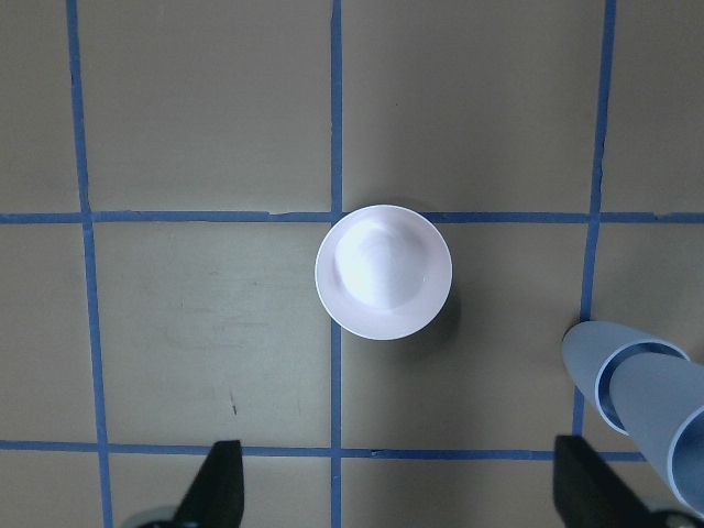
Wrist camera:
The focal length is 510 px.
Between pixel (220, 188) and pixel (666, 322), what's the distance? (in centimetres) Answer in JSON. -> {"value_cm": 44.2}
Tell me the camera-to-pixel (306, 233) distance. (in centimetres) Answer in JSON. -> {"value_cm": 48.4}
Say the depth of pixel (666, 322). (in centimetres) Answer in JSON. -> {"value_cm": 48.7}
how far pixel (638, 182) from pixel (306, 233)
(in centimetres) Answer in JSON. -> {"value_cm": 31.1}
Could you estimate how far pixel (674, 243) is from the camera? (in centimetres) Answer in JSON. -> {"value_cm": 47.6}
